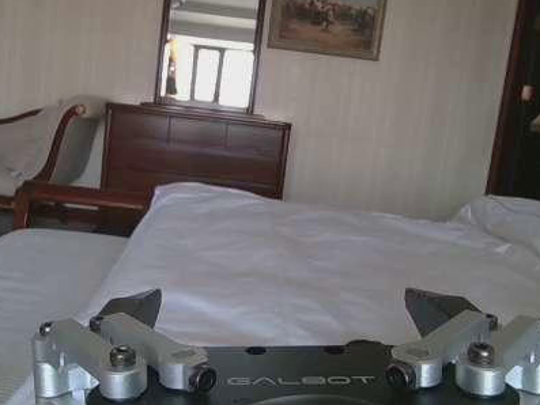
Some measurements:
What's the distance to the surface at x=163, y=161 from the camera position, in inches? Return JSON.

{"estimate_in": 129.2}

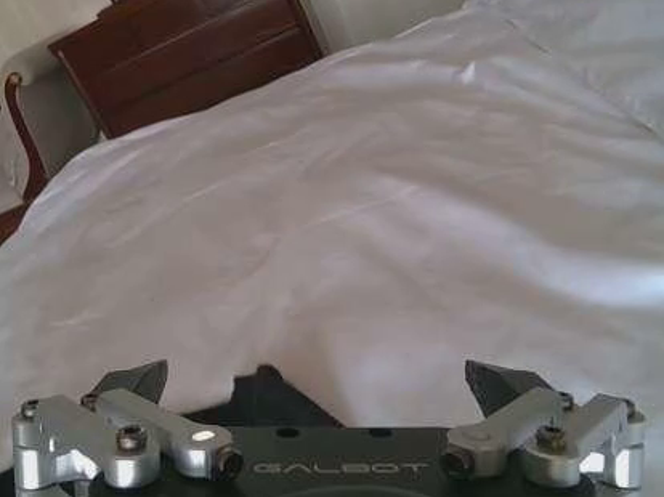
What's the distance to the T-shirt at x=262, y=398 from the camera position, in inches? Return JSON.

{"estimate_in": 17.6}

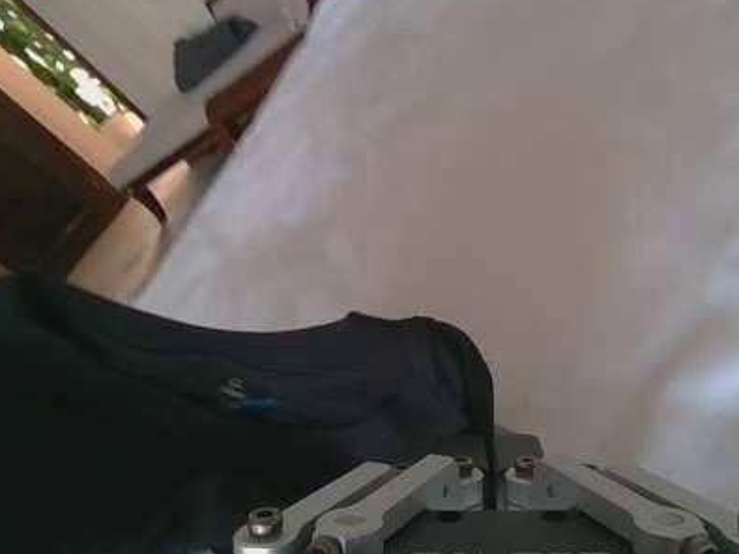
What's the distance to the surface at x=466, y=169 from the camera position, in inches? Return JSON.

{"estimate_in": 19.7}

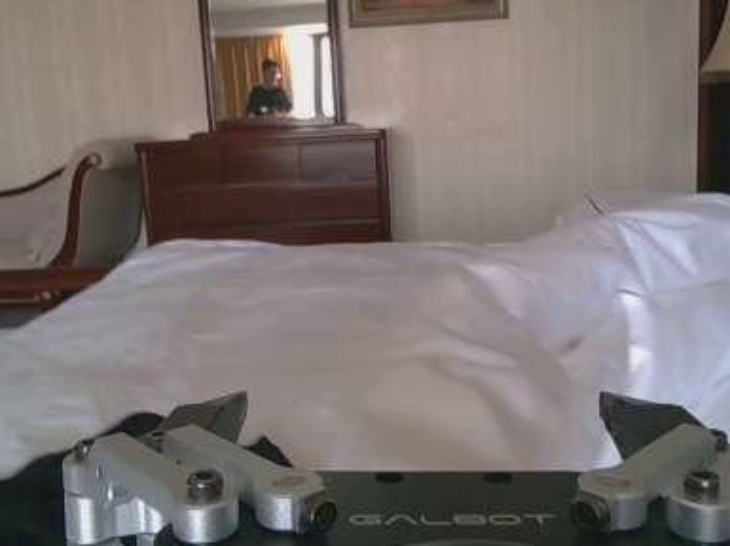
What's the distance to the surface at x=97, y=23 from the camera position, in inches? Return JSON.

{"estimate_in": 146.7}

